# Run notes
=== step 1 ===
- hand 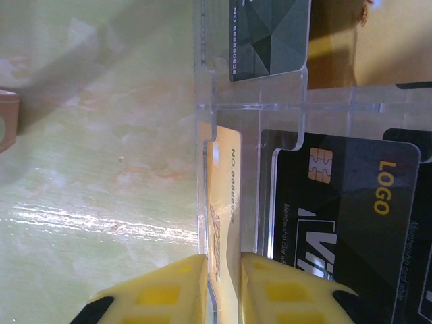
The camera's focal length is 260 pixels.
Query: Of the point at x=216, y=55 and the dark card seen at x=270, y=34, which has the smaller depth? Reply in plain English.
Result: In the depth comparison of the point at x=216, y=55 and the dark card seen at x=270, y=34, the closer one is the dark card seen at x=270, y=34.
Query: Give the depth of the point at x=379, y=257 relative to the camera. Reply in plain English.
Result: The z-distance from the camera to the point at x=379, y=257 is 7.2 centimetres.
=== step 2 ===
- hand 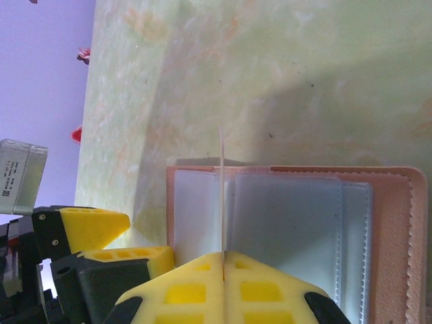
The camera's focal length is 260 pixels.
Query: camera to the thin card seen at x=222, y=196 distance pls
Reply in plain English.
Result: The thin card seen at x=222, y=196 appears at a camera distance of 14.6 centimetres.
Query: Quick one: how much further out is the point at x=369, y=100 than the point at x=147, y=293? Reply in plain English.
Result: The front-to-back separation from the point at x=147, y=293 back to the point at x=369, y=100 is 3.0 centimetres.
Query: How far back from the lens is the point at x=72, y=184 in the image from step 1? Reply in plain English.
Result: The point at x=72, y=184 in the image from step 1 lies at roughly 12.8 centimetres from the camera.
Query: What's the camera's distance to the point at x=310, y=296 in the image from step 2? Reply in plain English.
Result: The depth of the point at x=310, y=296 in the image from step 2 is 6.1 centimetres.
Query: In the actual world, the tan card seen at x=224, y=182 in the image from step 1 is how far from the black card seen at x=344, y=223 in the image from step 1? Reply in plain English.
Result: The estimated distance from the black card seen at x=344, y=223 in the image from step 1 to the tan card seen at x=224, y=182 in the image from step 1 is 3.8 centimetres.
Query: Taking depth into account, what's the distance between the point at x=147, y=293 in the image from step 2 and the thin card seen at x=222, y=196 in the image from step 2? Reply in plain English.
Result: The 3D distance between the point at x=147, y=293 in the image from step 2 and the thin card seen at x=222, y=196 in the image from step 2 comes to 8.4 centimetres.
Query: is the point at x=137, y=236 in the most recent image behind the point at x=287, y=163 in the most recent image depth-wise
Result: yes
